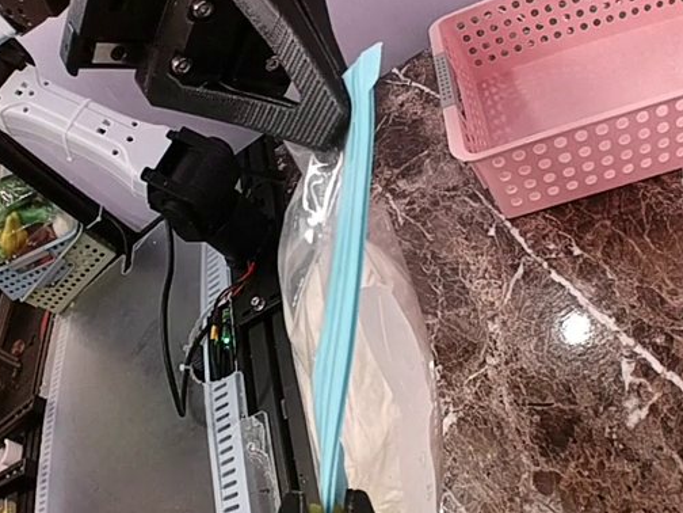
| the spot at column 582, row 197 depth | 12.7 inches |
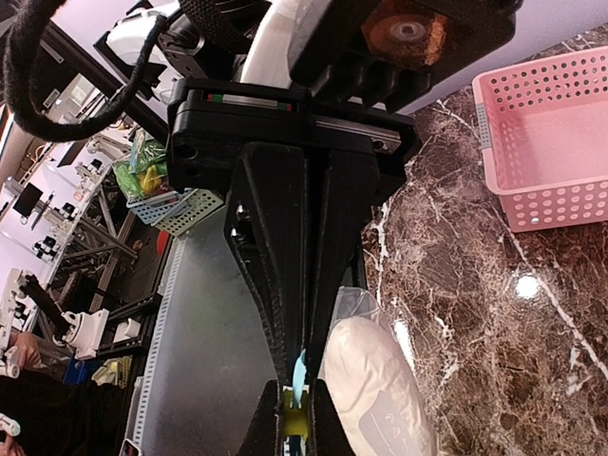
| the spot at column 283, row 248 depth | 3.9 inches |
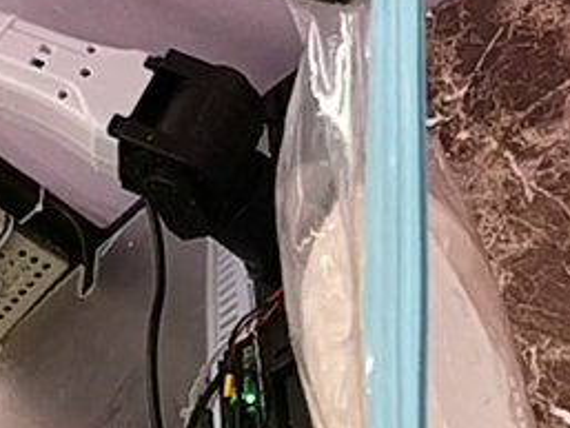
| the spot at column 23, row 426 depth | 26.1 inches |
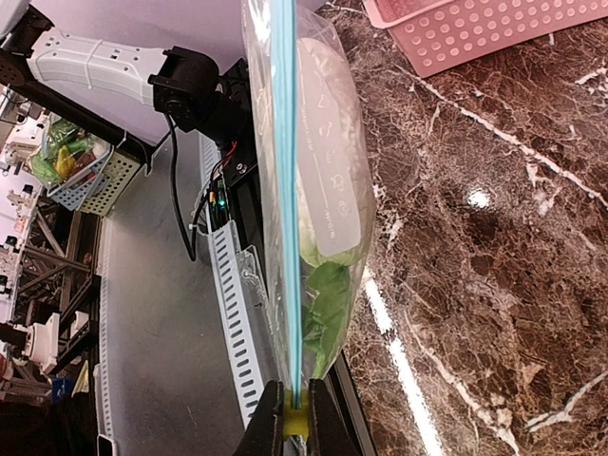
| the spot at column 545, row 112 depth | 8.0 inches |
